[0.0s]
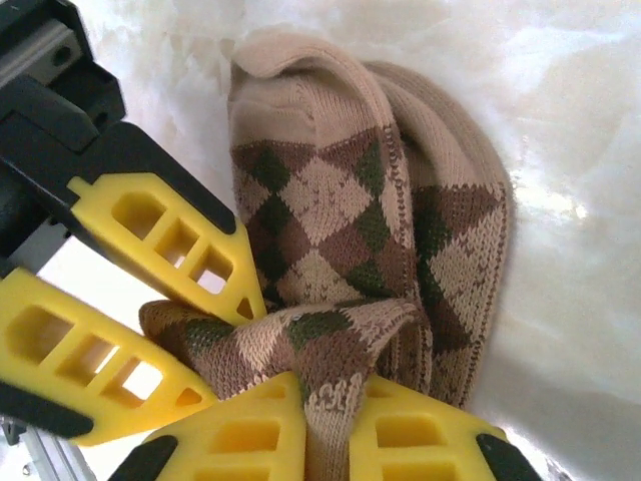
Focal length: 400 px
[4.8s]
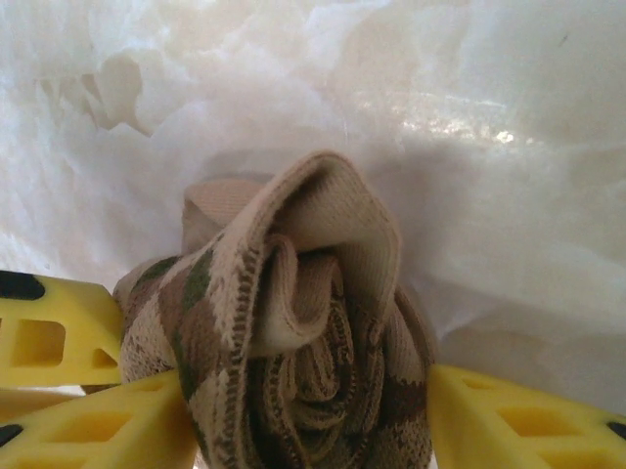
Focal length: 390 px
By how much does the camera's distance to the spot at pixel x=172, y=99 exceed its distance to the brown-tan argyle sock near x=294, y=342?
0.057 metres farther.
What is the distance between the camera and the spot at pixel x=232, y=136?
Looks like 0.115 metres.
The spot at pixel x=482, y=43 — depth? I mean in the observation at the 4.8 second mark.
0.074 metres or so.
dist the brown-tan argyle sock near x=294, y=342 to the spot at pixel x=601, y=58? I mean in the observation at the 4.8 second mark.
Close to 0.072 metres.
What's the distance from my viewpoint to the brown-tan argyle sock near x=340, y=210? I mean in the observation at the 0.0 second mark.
Somewhere near 0.111 metres.
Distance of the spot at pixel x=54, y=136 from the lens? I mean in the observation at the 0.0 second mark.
It's roughly 0.087 metres from the lens.
